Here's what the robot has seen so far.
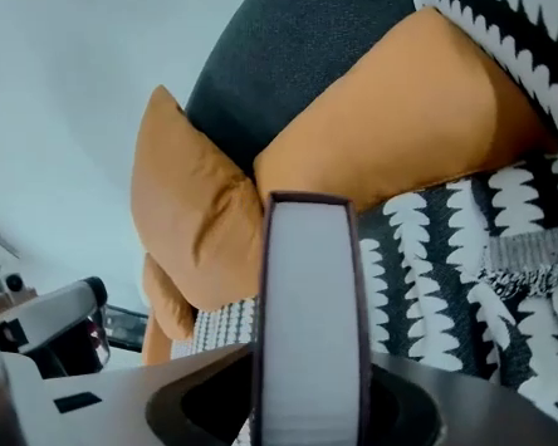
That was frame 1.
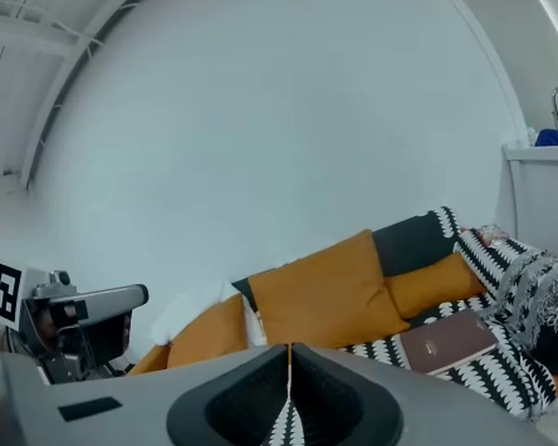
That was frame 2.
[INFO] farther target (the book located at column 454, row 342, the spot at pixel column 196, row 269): the spot at pixel column 196, row 269
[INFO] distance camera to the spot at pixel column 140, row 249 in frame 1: 83.8 cm
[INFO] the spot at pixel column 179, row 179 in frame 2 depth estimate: 89.8 cm
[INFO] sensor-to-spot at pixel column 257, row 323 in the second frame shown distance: 75.1 cm
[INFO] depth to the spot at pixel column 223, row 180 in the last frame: 84.7 cm
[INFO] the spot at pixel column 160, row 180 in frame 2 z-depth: 92.6 cm
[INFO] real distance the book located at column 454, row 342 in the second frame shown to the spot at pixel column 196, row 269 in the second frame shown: 114.4 cm
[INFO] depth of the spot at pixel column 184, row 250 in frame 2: 97.3 cm
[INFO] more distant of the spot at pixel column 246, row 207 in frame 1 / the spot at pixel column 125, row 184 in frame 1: the spot at pixel column 125, row 184 in frame 1
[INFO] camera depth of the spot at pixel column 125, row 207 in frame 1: 63.7 cm
